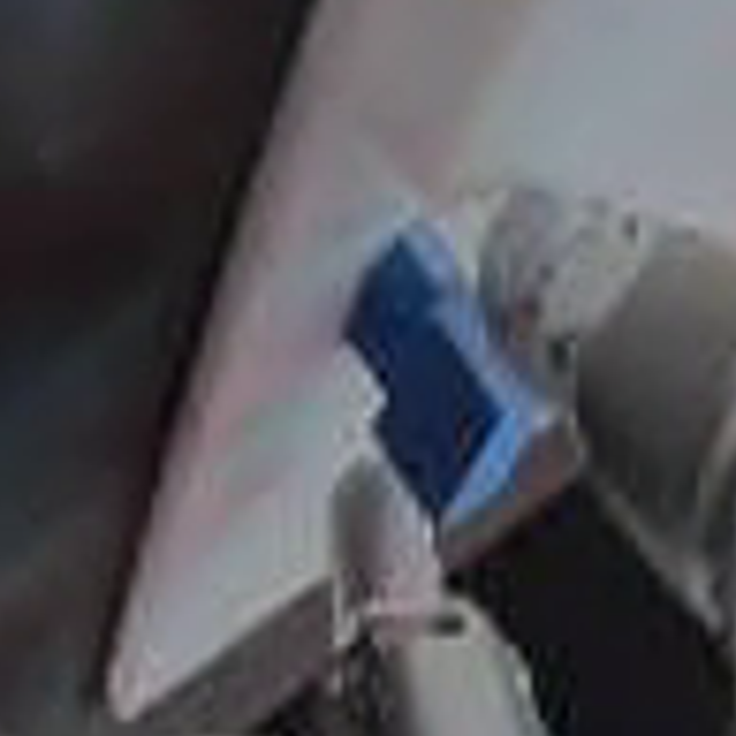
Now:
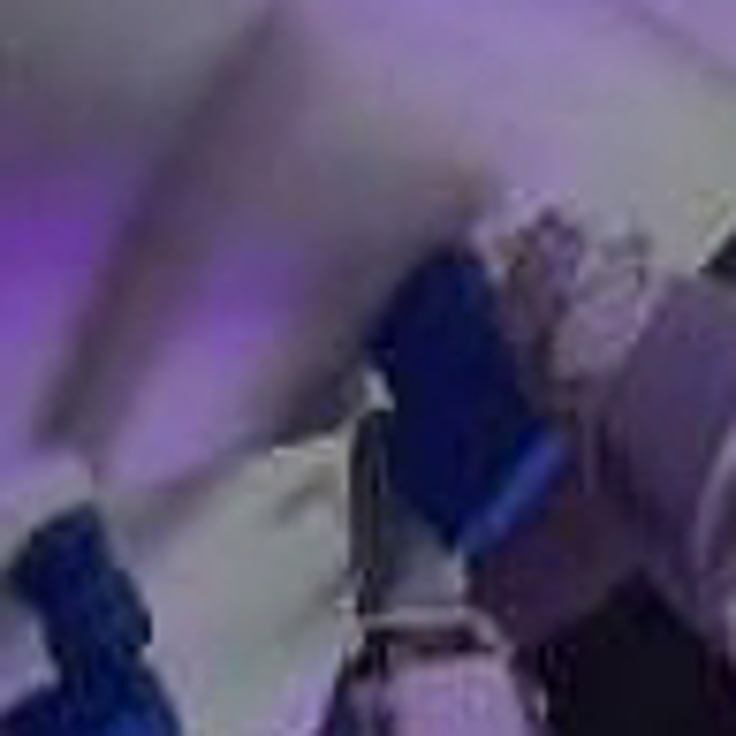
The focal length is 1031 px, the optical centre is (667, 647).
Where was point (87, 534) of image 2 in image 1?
out of view
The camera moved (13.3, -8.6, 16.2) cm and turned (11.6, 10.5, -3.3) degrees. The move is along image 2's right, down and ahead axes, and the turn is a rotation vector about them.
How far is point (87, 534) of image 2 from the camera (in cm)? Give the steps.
Match in image 1: out of view, so can't triangulate
Depth ≈ 11.9 cm
